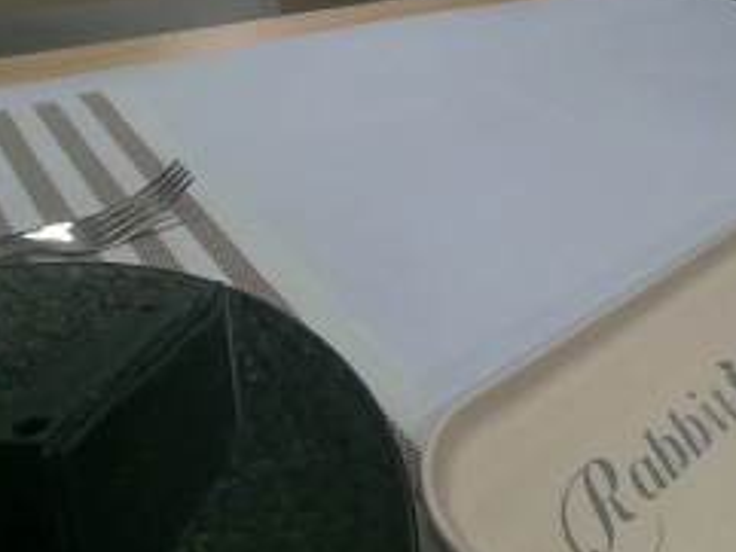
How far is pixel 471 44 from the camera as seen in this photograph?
48.9 cm

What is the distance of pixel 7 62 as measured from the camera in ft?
1.441

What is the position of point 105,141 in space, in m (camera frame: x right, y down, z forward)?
(-0.127, -0.066, 0.346)

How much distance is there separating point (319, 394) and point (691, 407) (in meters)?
0.125

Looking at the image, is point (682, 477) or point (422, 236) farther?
point (422, 236)

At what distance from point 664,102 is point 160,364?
16.77 inches

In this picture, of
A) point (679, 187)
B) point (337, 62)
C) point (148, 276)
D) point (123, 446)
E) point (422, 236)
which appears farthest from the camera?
point (337, 62)

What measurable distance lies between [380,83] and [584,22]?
230 millimetres

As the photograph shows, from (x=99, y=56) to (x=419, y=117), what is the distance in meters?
0.209

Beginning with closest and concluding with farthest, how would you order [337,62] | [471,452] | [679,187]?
[471,452] < [679,187] < [337,62]

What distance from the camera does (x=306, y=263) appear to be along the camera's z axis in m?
0.276

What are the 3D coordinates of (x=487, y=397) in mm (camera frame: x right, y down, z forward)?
(38, 38, 206)

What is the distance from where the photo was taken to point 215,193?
0.314 metres

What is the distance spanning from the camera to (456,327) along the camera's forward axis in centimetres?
24.8

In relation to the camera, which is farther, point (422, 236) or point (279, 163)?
point (279, 163)

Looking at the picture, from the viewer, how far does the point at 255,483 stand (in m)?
0.180

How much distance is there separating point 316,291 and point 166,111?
173 mm

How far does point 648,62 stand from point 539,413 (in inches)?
14.59

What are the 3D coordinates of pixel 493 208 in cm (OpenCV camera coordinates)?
(6.0, -3.2, 31.2)

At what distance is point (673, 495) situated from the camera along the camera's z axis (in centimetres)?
18.7

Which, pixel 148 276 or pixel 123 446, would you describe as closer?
pixel 123 446

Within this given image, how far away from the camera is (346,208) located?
308mm

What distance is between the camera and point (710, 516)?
0.595ft
